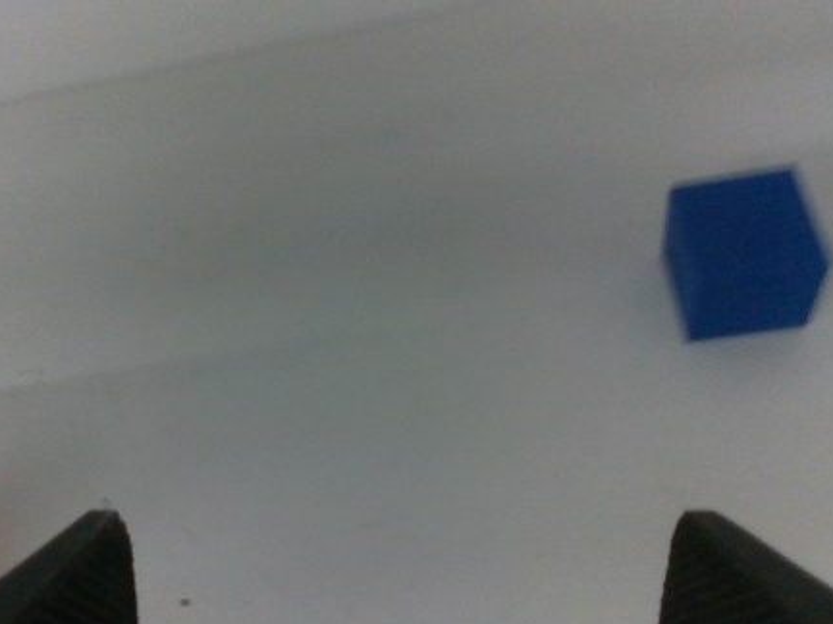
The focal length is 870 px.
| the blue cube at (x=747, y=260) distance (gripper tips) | 274 mm |
